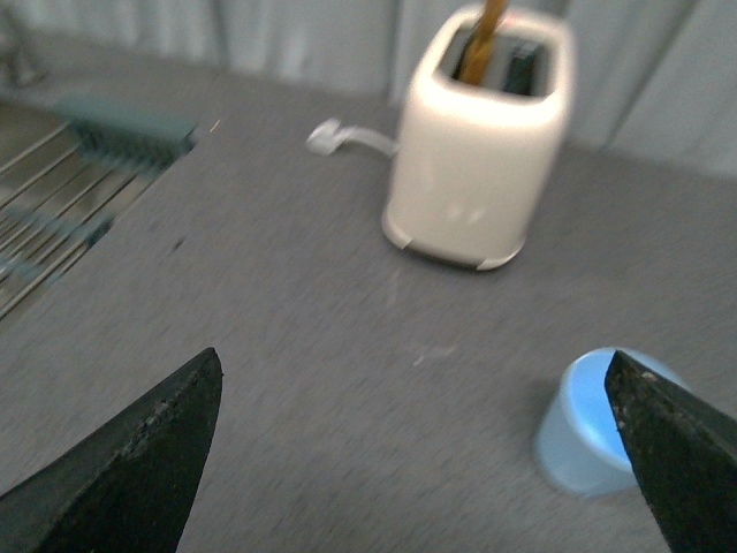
Which of the spot at pixel x=341, y=129 and the spot at pixel x=65, y=84 is the camera farther from? Answer: spot at pixel x=65, y=84
Could you work out the distance between the spot at pixel x=504, y=495 and the spot at pixel x=713, y=251? Measure in inches. Just the number. Answer: 14.7
The spot at pixel x=221, y=137: less than 10 inches from camera? Yes or no? Answer: no
please estimate depth for the spot at pixel x=336, y=209
Measure in inches. Just the number. Answer: 19.4
Depth reading at the spot at pixel x=713, y=251? Measure in inches. Just the number. Answer: 19.2
